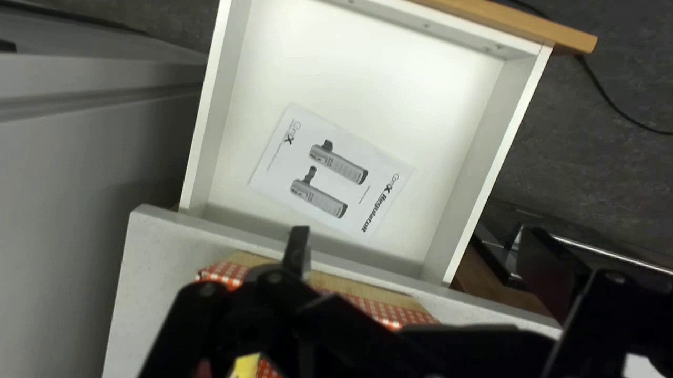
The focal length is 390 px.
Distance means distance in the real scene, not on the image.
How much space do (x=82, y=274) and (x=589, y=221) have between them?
1.57m

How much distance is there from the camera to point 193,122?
0.79 meters

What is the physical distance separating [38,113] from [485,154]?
52.4 cm

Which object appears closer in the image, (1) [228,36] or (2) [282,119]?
(1) [228,36]

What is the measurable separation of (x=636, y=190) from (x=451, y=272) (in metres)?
1.26

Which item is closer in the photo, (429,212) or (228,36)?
(228,36)

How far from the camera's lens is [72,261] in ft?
1.63

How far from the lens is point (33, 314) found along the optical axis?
0.45 m

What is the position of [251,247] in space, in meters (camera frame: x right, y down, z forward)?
(-0.103, 0.069, 0.462)

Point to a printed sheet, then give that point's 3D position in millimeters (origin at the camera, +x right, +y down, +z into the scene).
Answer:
(330, 174), at (-10, -25, 603)

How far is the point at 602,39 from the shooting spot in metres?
1.25

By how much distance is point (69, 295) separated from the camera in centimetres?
51.3

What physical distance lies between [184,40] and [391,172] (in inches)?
39.25

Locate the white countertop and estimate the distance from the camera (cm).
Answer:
(152,252), 46.4 cm

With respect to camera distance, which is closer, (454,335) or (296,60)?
(454,335)

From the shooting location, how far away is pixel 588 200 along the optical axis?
1410 millimetres

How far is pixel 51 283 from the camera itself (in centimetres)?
46.7

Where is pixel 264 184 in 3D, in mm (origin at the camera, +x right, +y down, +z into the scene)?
(-115, -9, 608)

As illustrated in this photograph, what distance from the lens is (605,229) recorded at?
144.7 cm
